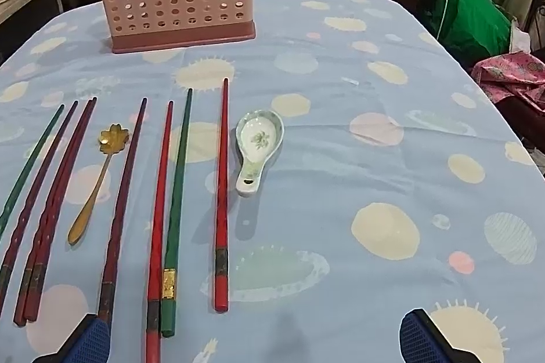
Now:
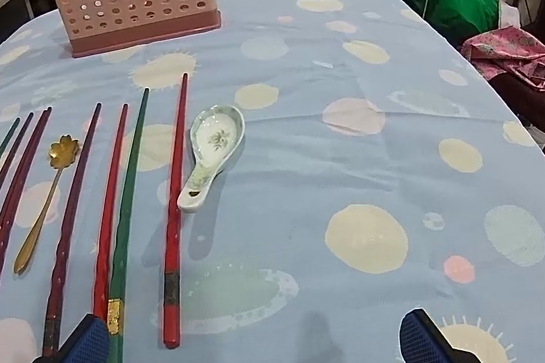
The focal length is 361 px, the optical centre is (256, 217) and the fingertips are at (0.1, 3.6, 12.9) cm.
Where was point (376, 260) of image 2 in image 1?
[393, 249]
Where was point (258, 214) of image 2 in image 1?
[295, 205]
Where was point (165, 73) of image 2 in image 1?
[205, 77]
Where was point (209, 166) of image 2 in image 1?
[254, 162]
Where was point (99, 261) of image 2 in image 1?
[153, 237]
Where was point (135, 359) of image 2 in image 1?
[186, 322]
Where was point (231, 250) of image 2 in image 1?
[272, 234]
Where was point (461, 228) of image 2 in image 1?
[464, 229]
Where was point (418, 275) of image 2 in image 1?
[427, 264]
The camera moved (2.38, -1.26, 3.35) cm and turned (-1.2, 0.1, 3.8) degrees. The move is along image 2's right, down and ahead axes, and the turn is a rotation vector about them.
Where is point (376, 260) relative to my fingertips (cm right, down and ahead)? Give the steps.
Match in image 1: (393, 249)
Lens distortion: small
Corrected for the turn = (393, 249) rotated by (1.2, -0.1, -3.8) degrees = (394, 232)
Parallax in y = 232 − 260 = -28 px
Pixels from centre = 232 − 217 = 15 px
Depth = (focal length × move down − pixels from centre × move ahead) ÷ parallax = (361 × (-1.26) − 15 × 3.35) ÷ (-28) = (-454.86 − 50.25) ÷ (-28) = -505.11 ÷ (-28) = 18.0 cm
Right of the camera ≈ 6.3 cm
Down from the camera ≈ 2.2 cm
From the fingertips = (right, down, depth) − fingertips = (6.3, 2.2, 18.0) − (0.1, 3.6, 12.9) = (6.2, -1.4, 5.1) cm
Between the fingers? no
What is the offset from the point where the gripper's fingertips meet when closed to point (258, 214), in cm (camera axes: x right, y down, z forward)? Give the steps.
Match in image 1: (295, 205)
Lens distortion: small
Corrected for the turn = (295, 205) rotated by (1.2, -0.1, -3.8) degrees = (293, 195)
Parallax in x = 293 − 258 = 35 px
Pixels from centre = 293 − 256 = 37 px
Depth = (focal length × move right − pixels from centre × move ahead) ÷ parallax = (361 × 2.38 − 37 × 3.35) ÷ 35 = (859.18 − 123.95) ÷ 35 = 735.23 ÷ 35 = 21.0 cm
Right of the camera = (x − centre x) × depth ÷ focal length = (258 − 256) × 21.0 ÷ 361 = 0.1 cm
Down from the camera = (y − centre y) × depth ÷ focal length = (214 − 217) × 21.0 ÷ 361 = -0.2 cm
From the fingertips = (right, down, depth) − fingertips = (0.1, -0.2, 21.0) − (0.1, 3.6, 12.9) = (0.0, -3.8, 8.1) cm
Between the fingers? no
